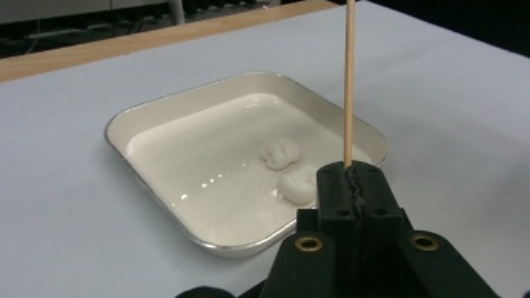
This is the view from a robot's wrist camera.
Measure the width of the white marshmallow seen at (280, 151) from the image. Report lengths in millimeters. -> 26 millimeters
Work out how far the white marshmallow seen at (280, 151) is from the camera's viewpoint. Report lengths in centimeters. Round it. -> 23 centimeters
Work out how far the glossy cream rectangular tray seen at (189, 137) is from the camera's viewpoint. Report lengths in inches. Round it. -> 10 inches
